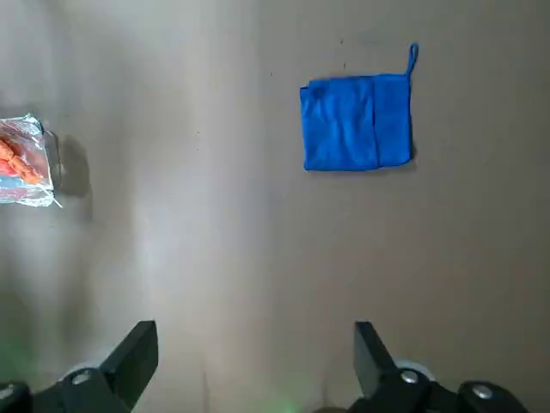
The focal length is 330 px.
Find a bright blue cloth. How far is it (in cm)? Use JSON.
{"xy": [356, 118], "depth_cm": 53.0}
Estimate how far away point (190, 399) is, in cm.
67.1
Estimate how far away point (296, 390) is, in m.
0.64
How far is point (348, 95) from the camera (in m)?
0.53
